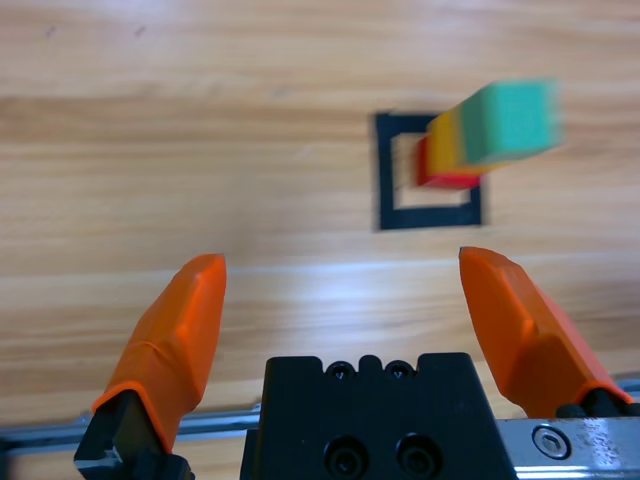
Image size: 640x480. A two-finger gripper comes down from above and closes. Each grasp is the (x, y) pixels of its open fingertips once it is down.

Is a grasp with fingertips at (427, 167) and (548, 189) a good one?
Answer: No

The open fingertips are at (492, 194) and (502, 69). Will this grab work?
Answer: Yes

